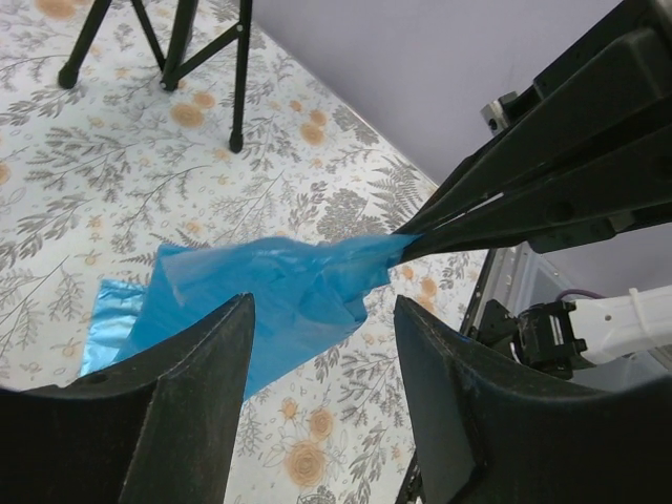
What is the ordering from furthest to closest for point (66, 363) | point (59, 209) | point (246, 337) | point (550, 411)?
point (59, 209) > point (66, 363) > point (246, 337) > point (550, 411)

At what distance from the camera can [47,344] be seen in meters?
0.35

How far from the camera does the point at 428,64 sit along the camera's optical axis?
0.64 m

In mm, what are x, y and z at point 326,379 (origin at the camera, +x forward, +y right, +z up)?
(456, -2, -137)

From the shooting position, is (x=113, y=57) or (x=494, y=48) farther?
(x=494, y=48)

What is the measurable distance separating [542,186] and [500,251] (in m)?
0.61

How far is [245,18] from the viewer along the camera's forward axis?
0.40 m

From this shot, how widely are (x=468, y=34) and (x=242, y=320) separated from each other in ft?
2.01

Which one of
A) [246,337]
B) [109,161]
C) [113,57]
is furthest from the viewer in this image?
[113,57]

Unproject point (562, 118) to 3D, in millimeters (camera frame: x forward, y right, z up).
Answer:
(135, 78, 46)

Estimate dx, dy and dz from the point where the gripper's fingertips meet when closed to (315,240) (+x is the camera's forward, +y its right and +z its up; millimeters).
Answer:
(384, -14, 37)

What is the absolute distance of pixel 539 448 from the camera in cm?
5.4

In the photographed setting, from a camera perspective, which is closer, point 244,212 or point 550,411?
point 550,411

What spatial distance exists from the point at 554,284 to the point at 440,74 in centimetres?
43.0

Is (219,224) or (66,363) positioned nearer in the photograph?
(66,363)

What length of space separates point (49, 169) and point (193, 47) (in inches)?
11.16

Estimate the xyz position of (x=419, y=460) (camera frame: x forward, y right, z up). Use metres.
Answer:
(0.108, 0.024, -0.054)

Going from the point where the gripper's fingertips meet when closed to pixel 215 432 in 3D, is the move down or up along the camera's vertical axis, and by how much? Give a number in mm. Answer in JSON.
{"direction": "down", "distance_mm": 25}

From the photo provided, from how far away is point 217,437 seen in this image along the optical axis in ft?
0.34

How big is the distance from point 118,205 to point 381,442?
383 millimetres

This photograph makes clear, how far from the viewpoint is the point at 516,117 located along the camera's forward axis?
0.636 ft

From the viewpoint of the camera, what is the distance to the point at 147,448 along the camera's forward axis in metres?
0.06

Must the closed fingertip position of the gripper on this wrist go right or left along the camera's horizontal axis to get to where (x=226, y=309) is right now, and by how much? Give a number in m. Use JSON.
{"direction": "left", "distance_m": 0.030}

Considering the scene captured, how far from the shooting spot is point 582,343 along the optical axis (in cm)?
44.9

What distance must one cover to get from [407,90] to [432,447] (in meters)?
0.67

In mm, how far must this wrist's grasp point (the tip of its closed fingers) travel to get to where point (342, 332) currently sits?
55

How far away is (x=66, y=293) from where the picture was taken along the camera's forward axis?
1.221ft
